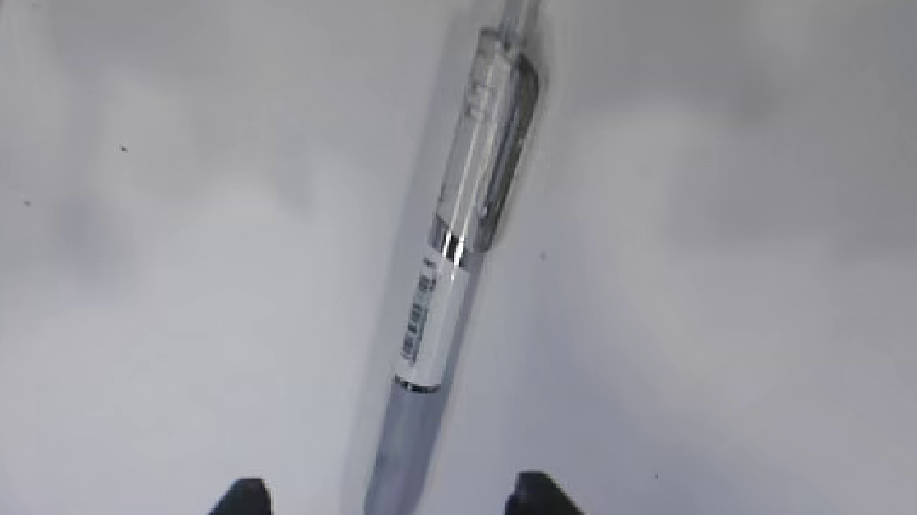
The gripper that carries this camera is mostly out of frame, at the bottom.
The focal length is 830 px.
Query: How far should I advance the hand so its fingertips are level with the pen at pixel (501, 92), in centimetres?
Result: 8.7 cm from the fingertips.
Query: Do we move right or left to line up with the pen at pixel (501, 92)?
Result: Right.
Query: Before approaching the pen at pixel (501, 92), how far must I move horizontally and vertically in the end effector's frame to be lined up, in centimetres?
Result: It's 2.8 cm right and 4.4 cm up.
